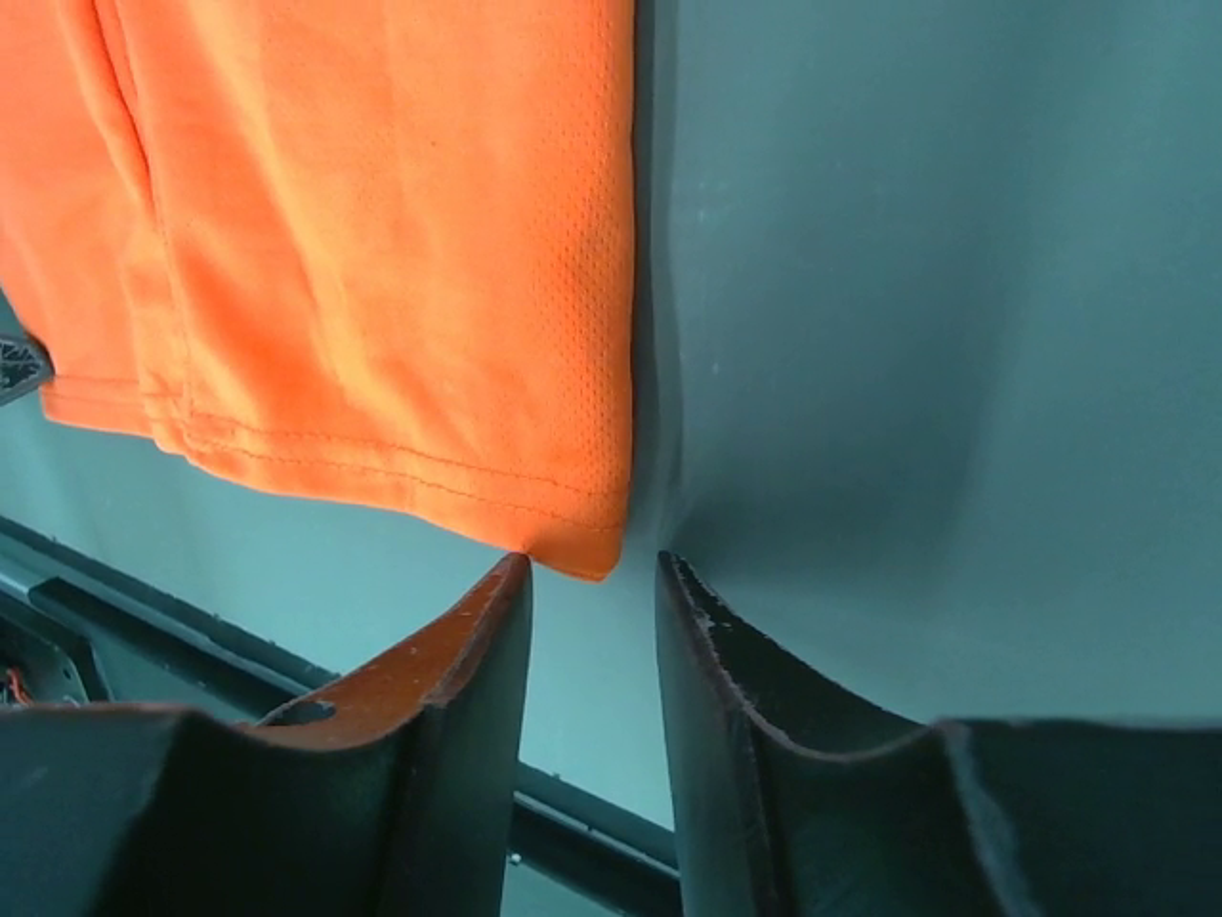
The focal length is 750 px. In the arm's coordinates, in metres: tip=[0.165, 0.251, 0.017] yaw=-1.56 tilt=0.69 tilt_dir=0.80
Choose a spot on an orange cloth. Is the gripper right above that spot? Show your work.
Orange cloth: pixel (316, 239)
Spot straight below the gripper: (592, 566)
Error right in the image ≈ -0.067 m
Error up in the image ≈ 0.058 m
Image right, in the arm's axes = (cos(yaw), sin(yaw)) = (cos(-1.56), sin(-1.56)) = (0.011, -1.000)
Image up, in the arm's axes = (-sin(yaw), cos(yaw)) = (1.000, 0.011)
Move = error right · image right + error up · image up = -0.067 · (0.011, -1.000) + 0.058 · (1.000, 0.011) = (0.057, 0.068) m
New position = tip + move = (0.165, 0.251) + (0.057, 0.068) = (0.222, 0.319) m
Length of the move = √(0.057² + 0.068²) = 0.089 m
Lined up (within 0.02 m)? 0.089 ≥ 0.02, so no
